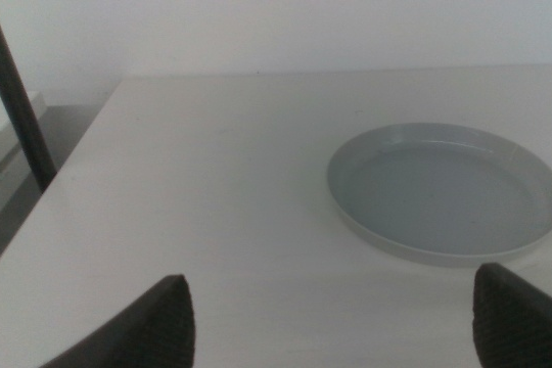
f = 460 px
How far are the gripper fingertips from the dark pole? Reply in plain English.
That's about 0.366m.

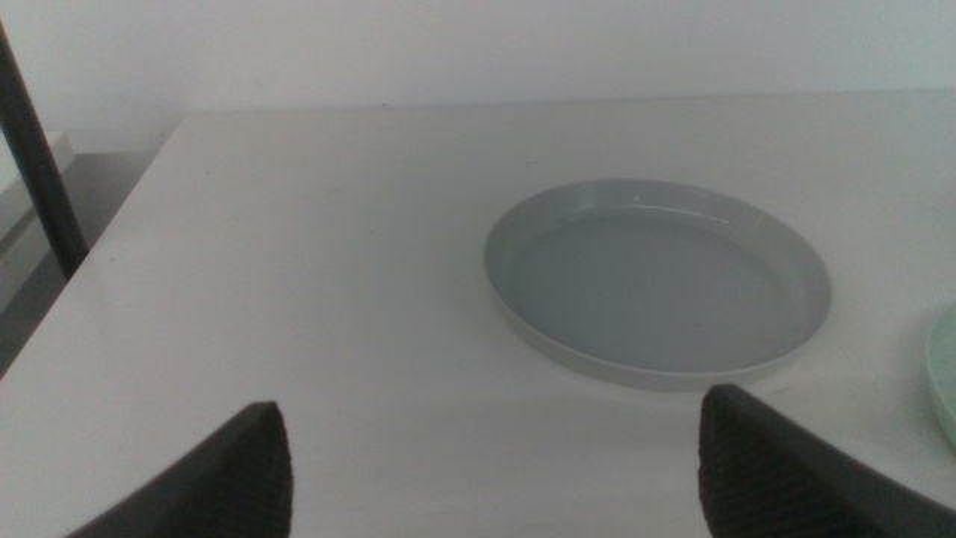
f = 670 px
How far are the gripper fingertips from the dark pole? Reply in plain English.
That's about 0.367m.

